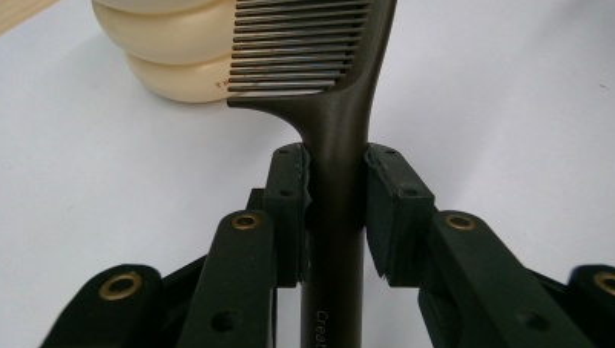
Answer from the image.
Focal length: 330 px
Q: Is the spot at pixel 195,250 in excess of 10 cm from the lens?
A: yes
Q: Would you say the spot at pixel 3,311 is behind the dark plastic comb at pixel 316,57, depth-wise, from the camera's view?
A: yes
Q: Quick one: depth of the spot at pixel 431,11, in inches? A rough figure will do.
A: 10 in.
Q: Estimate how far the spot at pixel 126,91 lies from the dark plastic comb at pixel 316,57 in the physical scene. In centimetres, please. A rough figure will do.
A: Best guess: 19 cm.
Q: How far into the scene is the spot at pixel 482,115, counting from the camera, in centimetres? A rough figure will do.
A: Estimated at 20 cm.
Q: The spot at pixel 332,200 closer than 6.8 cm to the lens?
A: no
